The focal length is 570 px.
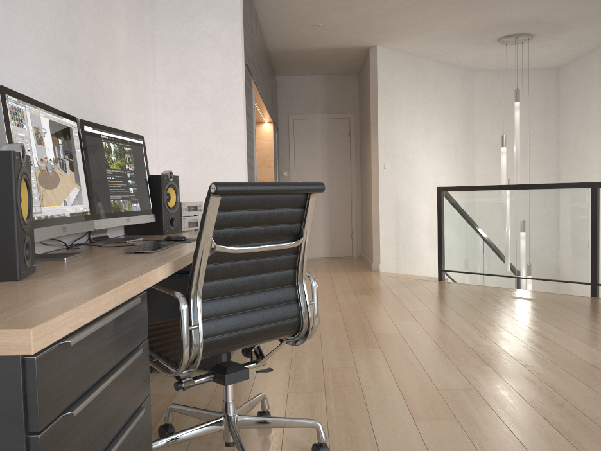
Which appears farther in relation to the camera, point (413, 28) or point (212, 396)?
point (413, 28)

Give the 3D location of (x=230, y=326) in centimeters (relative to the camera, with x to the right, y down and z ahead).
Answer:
(-23, 32, 184)

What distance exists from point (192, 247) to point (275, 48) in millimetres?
5014

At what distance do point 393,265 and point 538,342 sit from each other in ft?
11.6

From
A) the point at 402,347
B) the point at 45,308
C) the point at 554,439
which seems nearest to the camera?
the point at 45,308

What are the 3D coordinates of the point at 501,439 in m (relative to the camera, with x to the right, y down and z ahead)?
(0.77, 0.82, 2.18)

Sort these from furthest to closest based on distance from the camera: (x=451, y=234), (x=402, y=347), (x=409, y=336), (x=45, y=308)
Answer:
1. (x=451, y=234)
2. (x=409, y=336)
3. (x=402, y=347)
4. (x=45, y=308)

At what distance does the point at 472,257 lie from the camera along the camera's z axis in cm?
581

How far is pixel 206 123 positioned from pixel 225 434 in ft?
7.75

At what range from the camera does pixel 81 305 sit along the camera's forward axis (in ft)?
3.55

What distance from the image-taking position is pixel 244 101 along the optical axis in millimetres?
3920

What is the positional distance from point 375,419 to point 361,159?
605 centimetres

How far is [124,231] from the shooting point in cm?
317

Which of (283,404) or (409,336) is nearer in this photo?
(283,404)

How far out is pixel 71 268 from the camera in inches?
65.4

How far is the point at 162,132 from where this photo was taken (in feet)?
12.7

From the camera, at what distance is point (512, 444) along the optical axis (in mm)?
2134

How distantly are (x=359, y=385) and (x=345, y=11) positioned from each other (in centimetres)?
388

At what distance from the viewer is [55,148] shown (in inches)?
79.0

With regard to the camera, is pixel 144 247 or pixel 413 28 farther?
pixel 413 28

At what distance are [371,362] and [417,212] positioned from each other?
4.45m

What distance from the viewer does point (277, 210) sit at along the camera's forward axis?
6.21ft

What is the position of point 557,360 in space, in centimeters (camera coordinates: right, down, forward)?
(142, 75, 316)
